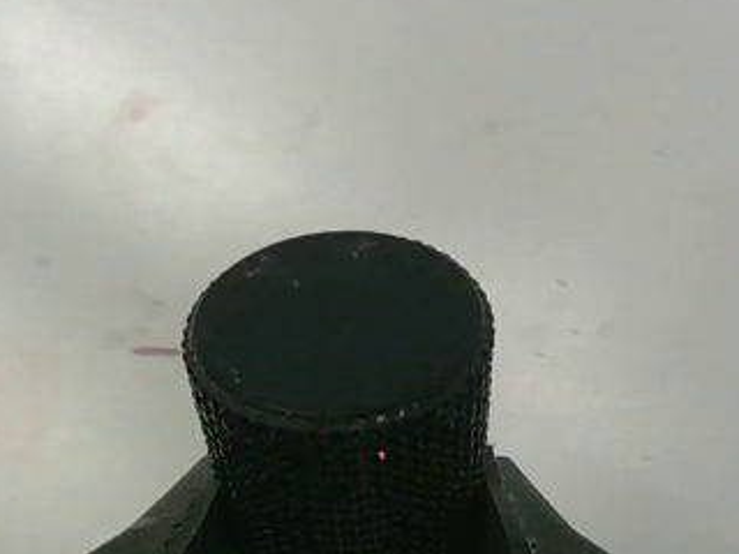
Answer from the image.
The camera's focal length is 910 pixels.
(1) Can you tell how far the point at <172, 10> is from the camera (cm)? Format: JSON
Solution: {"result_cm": 37.5}
(2) Quick one: depth of the point at <121, 61> (cm)? Format: JSON
Solution: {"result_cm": 37.5}
(3) Can you tell how far the point at <585, 317> is from the camera (cm)? Format: JSON
Solution: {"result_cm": 35.8}
(4) Check whether the point at <199, 358> lies at a greater depth than the point at <728, 5>. Format: JSON
Solution: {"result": false}
(5) Estimate depth: the point at <564, 485>. Answer in cm. Format: JSON
Solution: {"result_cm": 35.4}
